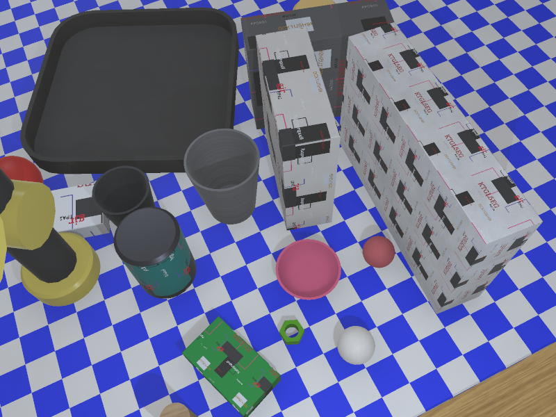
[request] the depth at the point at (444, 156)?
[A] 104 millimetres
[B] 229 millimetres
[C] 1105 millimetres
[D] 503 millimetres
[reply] [D]
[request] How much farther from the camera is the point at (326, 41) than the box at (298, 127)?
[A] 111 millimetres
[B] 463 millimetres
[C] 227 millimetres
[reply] [A]
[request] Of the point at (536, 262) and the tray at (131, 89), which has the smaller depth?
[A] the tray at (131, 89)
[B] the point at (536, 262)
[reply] [B]
